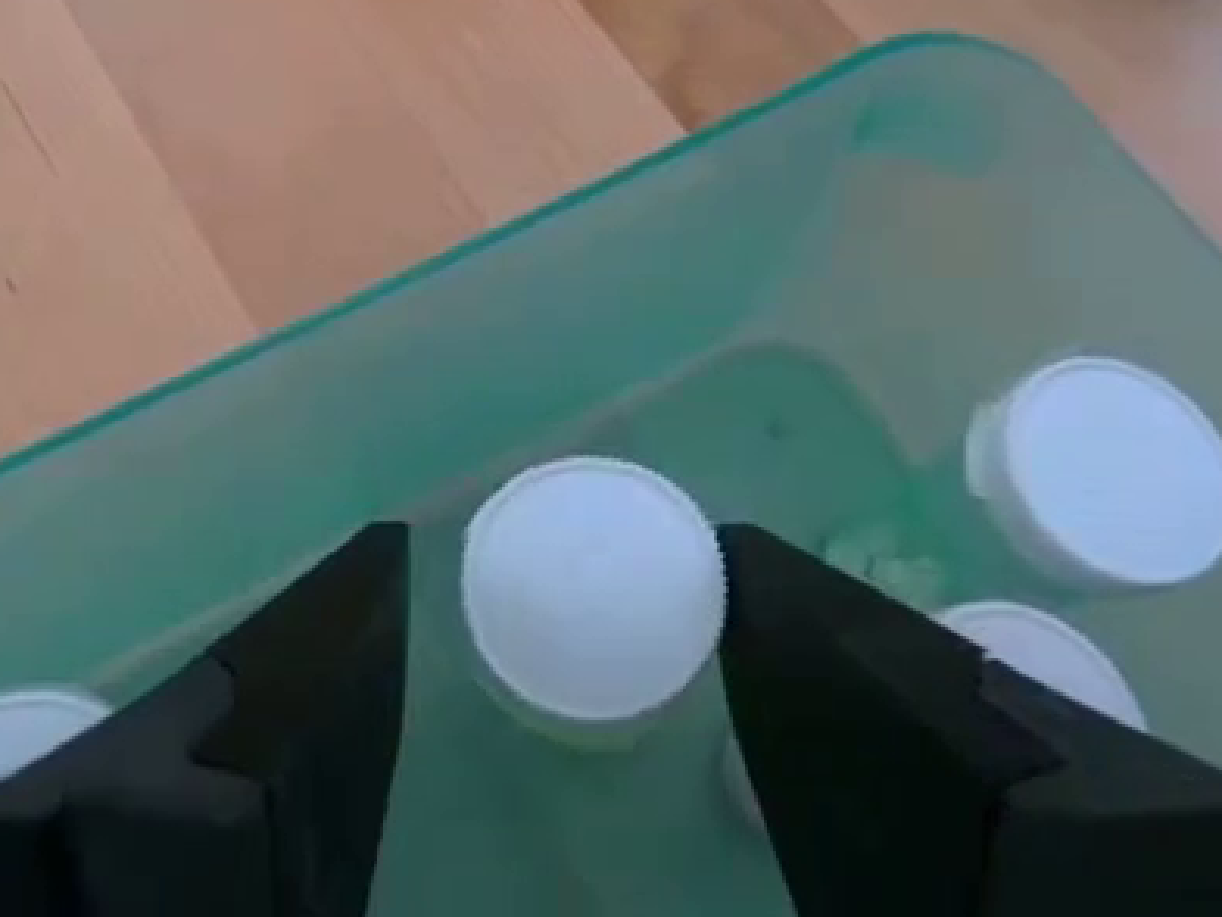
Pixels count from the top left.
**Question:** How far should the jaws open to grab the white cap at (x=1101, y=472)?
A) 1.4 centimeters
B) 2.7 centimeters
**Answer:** B

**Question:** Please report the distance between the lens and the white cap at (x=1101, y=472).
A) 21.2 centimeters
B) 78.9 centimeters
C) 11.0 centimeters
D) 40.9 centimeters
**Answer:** C

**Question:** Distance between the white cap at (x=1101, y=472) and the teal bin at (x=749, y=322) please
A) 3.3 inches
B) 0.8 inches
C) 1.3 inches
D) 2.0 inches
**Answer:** A

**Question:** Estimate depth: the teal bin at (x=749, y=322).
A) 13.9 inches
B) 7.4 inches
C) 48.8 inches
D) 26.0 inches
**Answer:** B

